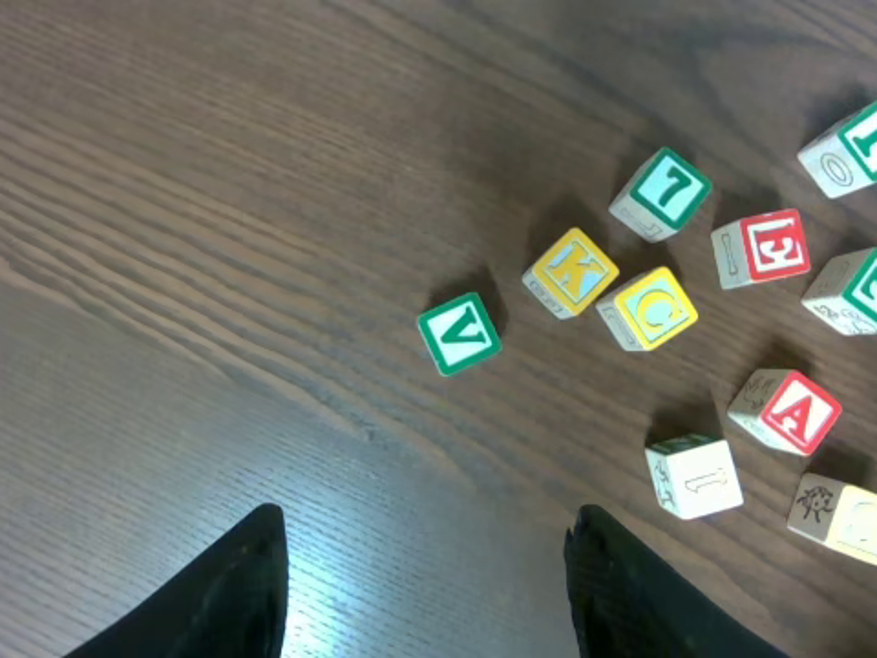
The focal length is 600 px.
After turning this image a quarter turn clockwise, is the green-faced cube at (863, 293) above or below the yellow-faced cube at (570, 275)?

below

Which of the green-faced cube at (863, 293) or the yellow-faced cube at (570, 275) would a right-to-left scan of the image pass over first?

the green-faced cube

